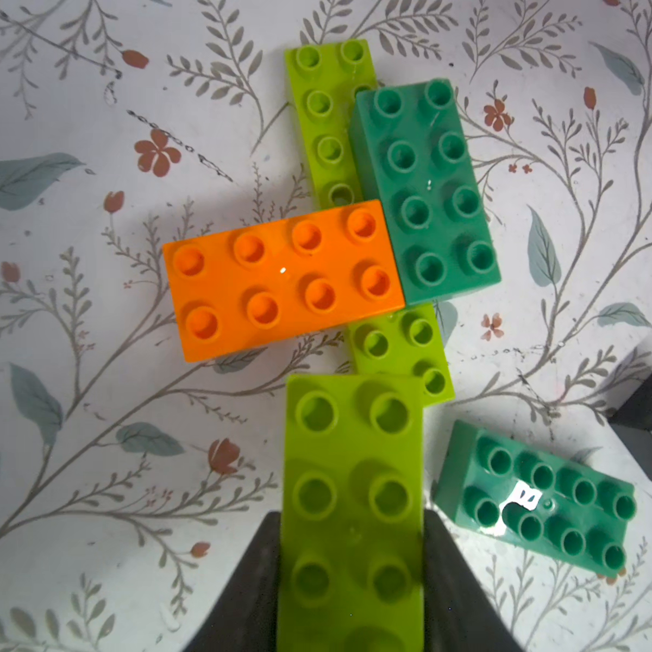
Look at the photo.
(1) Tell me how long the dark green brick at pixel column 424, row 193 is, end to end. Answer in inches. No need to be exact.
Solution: Around 3 in
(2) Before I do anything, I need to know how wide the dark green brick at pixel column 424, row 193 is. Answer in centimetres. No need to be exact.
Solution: Around 3 cm
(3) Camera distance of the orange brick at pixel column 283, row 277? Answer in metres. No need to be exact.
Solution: Around 0.11 m
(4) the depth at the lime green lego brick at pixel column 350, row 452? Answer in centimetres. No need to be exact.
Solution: Around 8 cm
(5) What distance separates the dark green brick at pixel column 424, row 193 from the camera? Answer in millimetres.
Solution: Around 121 mm
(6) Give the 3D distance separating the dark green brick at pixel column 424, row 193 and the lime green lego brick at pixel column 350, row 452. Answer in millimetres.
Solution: Around 82 mm
